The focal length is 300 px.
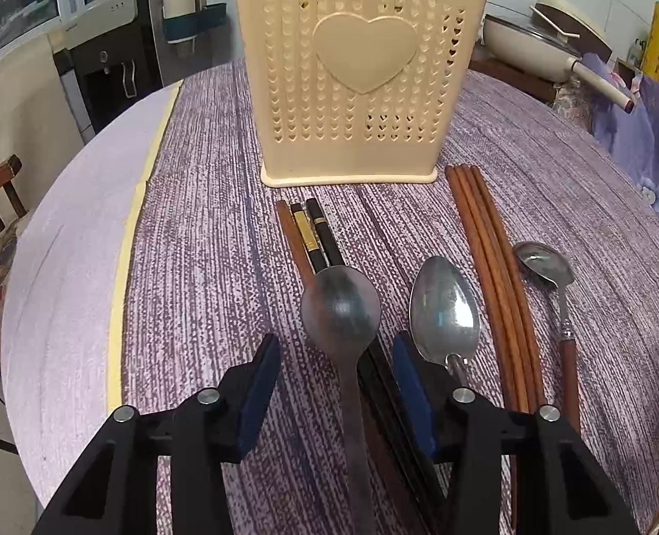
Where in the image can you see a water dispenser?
(110, 66)

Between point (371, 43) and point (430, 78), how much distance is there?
1.70 inches

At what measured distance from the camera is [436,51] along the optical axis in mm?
129

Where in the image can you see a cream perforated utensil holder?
[361, 77]

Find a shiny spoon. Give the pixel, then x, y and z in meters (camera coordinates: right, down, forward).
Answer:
[443, 313], at (0.051, 0.021, 0.127)

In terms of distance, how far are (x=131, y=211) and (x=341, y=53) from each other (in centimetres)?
18.5

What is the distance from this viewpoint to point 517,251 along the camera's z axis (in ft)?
0.544

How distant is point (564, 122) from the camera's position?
337 millimetres

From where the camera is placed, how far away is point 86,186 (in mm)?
218

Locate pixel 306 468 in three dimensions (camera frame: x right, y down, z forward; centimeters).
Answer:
(-1.0, 8.3, 10.4)

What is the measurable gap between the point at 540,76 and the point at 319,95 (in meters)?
0.727

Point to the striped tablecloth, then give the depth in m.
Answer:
[199,247], 0.171 m

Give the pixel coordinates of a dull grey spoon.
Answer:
[340, 308]

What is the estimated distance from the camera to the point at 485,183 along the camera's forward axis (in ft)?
0.681

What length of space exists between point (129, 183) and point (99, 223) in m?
0.049

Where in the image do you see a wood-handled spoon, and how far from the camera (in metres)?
[544, 267], 0.147 metres

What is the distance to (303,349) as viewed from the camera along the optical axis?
136 mm

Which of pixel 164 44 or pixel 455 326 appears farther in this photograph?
pixel 164 44

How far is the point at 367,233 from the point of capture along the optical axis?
0.589ft

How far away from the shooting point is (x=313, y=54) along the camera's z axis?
130 mm

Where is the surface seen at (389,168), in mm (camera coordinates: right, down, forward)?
(42, -70, 202)

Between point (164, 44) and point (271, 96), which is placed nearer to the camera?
point (271, 96)
